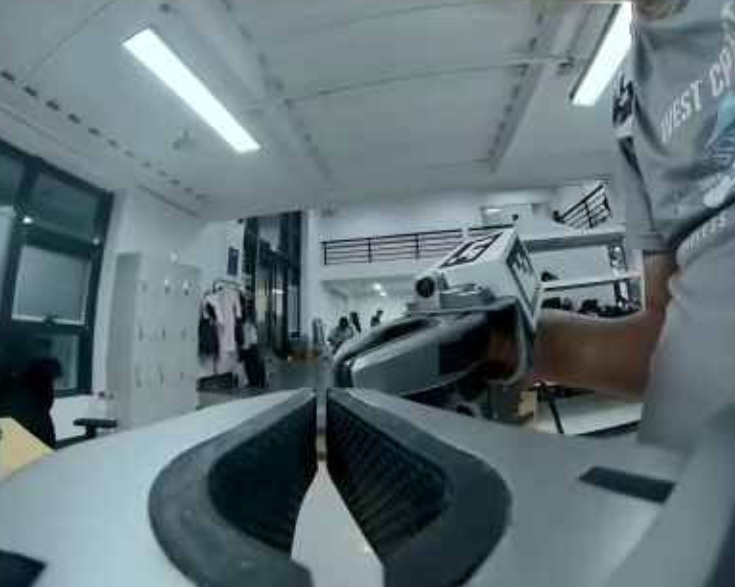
Q1. Could you estimate how far pixel (522, 146) is from the camera? Round it.
A1. 2.8 m

Q2. Tell me how far into the scene pixel (260, 177) sits, measured from the camera. Round it.
A2. 3.1 m

Q3. What's the range from the camera to pixel (204, 398)? Round it.
A3. 3.3 m

Q4. Please report the distance between the lens and pixel (451, 369). Round it.
A4. 0.2 m

